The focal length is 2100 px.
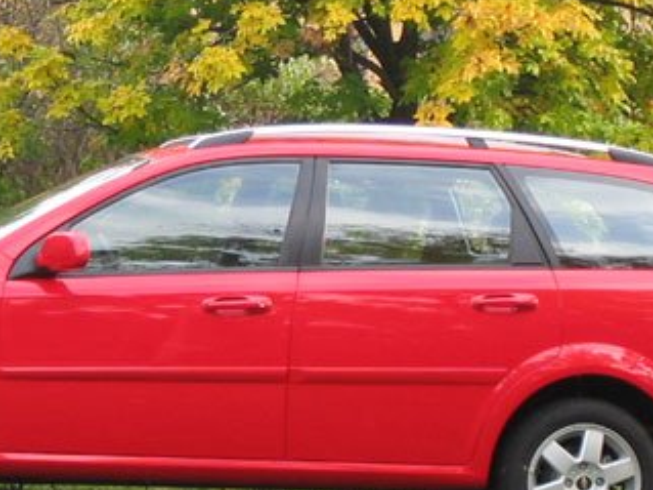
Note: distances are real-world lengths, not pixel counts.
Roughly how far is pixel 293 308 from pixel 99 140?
26.2 feet

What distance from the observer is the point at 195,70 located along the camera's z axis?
1361 cm

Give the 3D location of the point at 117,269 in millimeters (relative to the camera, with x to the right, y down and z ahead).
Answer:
(-840, 99, 8408)

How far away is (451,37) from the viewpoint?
1404 cm

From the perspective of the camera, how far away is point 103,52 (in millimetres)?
15107

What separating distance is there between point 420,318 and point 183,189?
43.5 inches

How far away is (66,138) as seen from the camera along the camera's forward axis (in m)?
16.0

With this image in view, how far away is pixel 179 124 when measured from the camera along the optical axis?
14484 millimetres

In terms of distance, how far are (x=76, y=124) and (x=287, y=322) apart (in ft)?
25.1

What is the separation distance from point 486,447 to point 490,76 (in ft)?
17.3

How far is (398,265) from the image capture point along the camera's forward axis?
27.8 feet

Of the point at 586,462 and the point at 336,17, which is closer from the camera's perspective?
the point at 586,462

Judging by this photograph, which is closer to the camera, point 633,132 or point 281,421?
point 281,421

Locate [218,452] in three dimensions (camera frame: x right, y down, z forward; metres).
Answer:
(-0.43, 0.82, 8.31)

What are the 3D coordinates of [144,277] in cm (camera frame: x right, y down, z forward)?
(-73, 13, 837)

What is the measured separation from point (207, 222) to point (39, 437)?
3.62 feet

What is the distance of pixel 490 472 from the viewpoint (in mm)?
8404

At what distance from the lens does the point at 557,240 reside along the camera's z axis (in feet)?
28.2

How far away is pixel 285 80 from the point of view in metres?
15.8

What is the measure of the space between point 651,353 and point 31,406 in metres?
2.47

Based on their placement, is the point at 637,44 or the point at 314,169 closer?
the point at 314,169
